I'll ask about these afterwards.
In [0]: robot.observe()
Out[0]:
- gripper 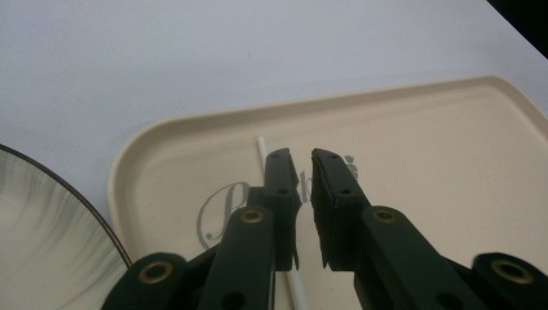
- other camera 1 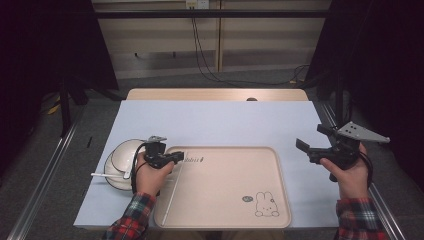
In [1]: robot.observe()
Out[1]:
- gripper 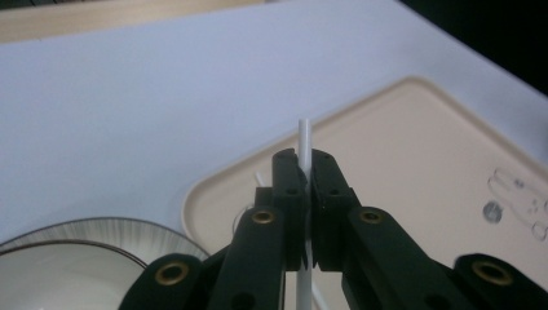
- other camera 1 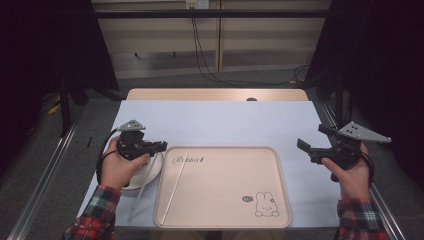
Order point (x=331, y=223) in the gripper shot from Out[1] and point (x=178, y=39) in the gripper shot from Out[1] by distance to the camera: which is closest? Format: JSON {"estimate": "point (x=331, y=223) in the gripper shot from Out[1]"}
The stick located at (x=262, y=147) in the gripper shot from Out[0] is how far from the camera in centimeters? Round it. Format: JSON {"estimate_cm": 16}
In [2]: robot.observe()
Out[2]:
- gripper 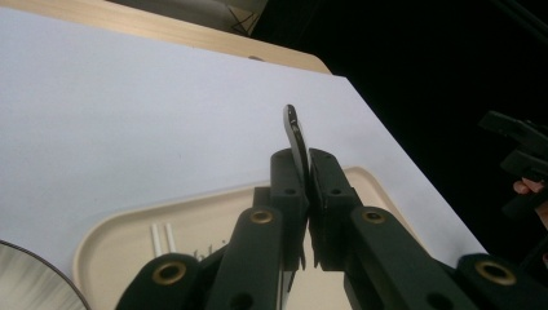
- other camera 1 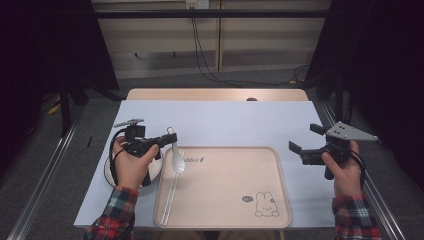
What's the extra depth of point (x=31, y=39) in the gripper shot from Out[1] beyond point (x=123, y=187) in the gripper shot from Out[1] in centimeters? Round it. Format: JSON {"estimate_cm": 10}
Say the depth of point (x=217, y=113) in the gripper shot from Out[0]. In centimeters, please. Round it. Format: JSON {"estimate_cm": 15}
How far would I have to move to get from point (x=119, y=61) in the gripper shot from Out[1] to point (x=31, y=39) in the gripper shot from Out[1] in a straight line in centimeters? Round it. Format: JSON {"estimate_cm": 12}
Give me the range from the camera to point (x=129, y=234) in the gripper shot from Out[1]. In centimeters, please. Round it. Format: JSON {"estimate_cm": 18}
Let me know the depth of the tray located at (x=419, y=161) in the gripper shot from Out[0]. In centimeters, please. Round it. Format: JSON {"estimate_cm": 20}
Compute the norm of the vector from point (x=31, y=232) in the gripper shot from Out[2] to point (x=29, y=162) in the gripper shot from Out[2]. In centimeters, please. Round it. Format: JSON {"estimate_cm": 5}
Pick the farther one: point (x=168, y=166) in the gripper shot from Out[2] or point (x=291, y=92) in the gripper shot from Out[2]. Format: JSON {"estimate": "point (x=291, y=92) in the gripper shot from Out[2]"}
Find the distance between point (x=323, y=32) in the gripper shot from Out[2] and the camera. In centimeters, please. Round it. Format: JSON {"estimate_cm": 138}
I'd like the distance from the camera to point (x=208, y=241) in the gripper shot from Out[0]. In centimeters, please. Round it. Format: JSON {"estimate_cm": 12}
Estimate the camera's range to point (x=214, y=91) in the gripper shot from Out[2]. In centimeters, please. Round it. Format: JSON {"estimate_cm": 37}
